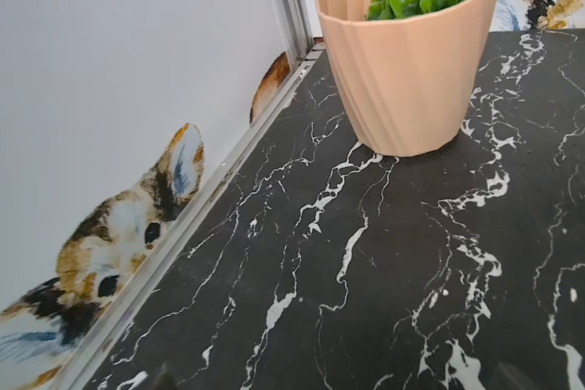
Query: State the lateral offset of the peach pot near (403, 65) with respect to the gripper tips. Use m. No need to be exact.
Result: right: 0.04
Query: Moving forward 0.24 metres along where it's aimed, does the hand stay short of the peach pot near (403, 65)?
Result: No.
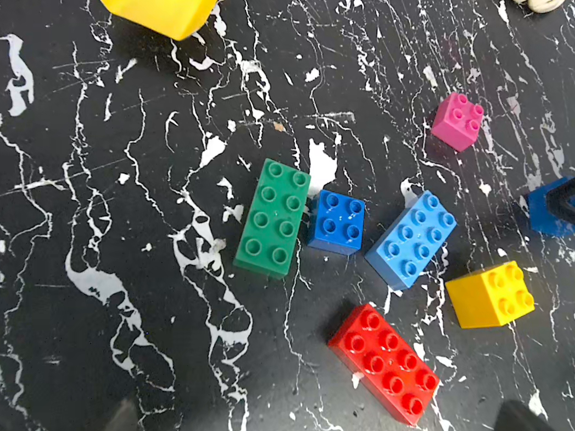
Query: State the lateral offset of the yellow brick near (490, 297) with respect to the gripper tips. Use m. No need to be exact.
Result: right: 0.11
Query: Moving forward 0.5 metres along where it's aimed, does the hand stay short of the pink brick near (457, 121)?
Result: No.
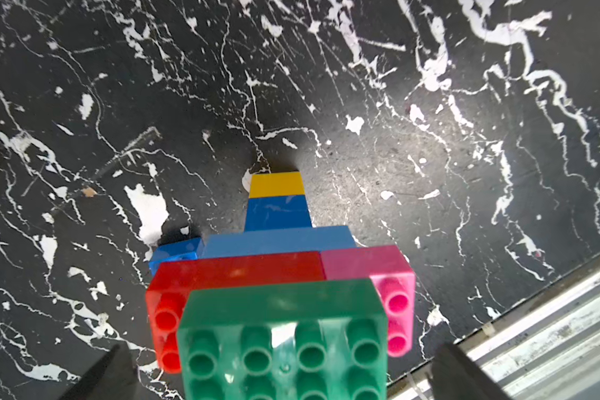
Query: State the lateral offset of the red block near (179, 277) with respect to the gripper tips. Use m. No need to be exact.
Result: left: 0.04
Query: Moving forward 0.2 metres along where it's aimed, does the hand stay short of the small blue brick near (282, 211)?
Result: No.
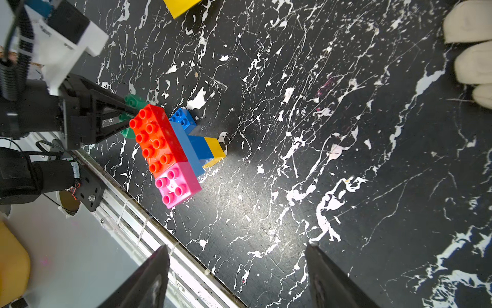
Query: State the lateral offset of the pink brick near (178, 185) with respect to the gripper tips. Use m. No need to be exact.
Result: left: 0.06
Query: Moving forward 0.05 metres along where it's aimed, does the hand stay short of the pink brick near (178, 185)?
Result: Yes.
